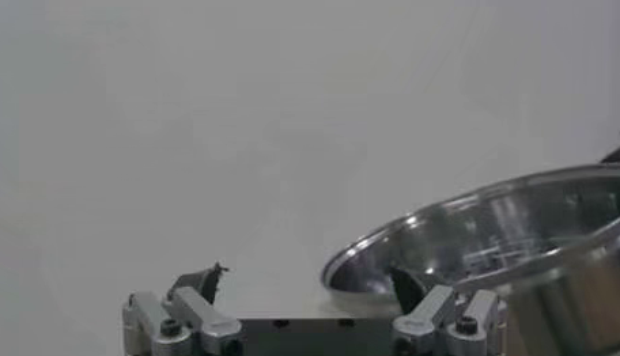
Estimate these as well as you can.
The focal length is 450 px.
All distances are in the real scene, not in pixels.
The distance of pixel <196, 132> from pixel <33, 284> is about 32 cm.
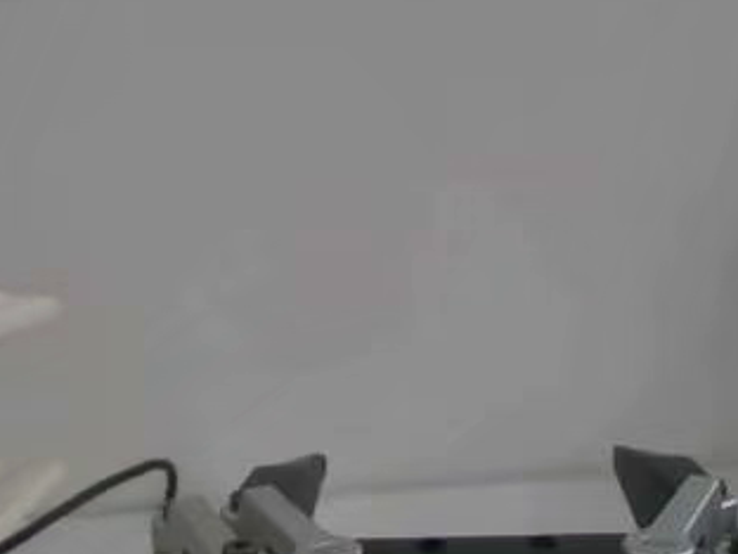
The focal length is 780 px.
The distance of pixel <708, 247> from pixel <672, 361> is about 9 cm.
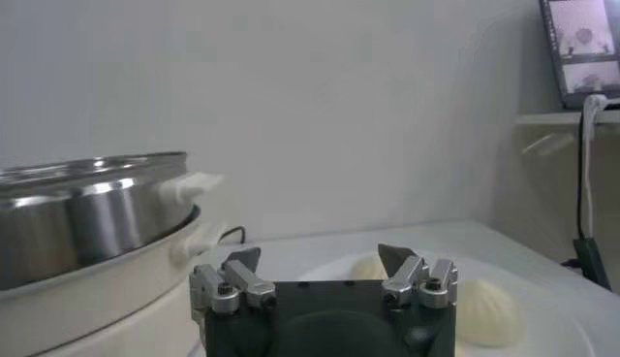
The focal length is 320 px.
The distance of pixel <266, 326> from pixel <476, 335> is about 28 cm.
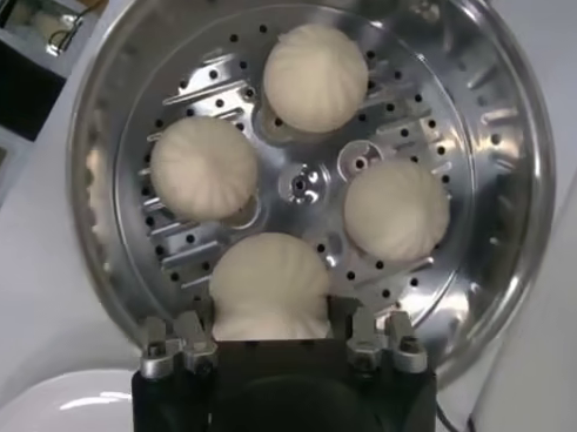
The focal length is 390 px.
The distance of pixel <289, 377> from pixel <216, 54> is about 25 cm.
